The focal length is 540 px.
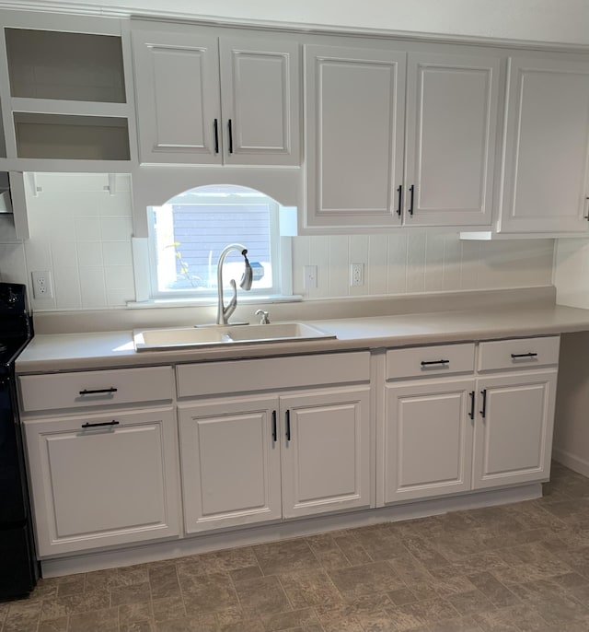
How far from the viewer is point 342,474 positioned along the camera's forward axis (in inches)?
92.6

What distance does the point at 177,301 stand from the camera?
2.59 meters

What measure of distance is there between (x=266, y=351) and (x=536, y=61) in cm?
184

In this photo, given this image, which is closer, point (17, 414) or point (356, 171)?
point (17, 414)

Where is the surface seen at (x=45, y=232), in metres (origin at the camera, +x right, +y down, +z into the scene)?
(-1.11, -0.37, 2.40)

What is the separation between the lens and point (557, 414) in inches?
125

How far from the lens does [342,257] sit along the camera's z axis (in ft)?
9.14

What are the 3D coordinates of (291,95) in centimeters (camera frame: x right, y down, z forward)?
(-1, -92, 225)

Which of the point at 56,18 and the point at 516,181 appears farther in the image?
the point at 516,181

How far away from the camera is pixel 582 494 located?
276 centimetres

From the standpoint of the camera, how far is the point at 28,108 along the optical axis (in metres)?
2.03

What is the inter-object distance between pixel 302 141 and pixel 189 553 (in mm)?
1809

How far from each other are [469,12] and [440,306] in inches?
55.3

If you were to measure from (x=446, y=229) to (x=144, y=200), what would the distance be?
137 centimetres

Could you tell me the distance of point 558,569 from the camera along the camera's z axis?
2.16 m

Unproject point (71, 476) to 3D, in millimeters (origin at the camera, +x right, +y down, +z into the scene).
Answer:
(-847, 610, 2049)

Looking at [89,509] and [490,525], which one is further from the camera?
[490,525]

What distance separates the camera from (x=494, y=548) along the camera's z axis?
7.56 ft

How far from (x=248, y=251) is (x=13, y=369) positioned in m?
1.23

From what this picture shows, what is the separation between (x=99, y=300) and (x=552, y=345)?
2113 mm

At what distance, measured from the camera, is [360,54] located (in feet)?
7.53
